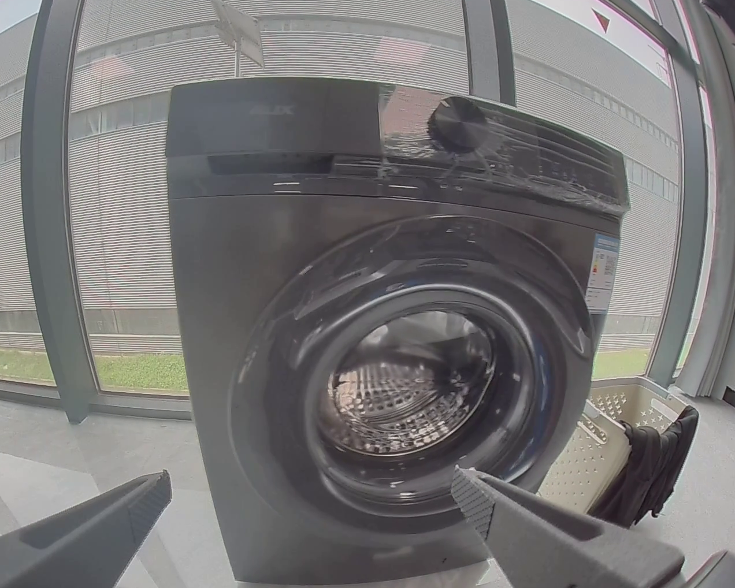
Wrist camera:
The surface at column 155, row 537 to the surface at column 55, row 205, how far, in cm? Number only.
107.0
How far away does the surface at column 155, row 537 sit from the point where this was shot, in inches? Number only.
17.4
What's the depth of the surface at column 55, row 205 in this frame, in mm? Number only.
646
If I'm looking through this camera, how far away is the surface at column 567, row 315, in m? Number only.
0.333
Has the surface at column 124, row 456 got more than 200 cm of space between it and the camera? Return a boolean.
false
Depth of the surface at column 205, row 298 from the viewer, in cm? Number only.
28.0
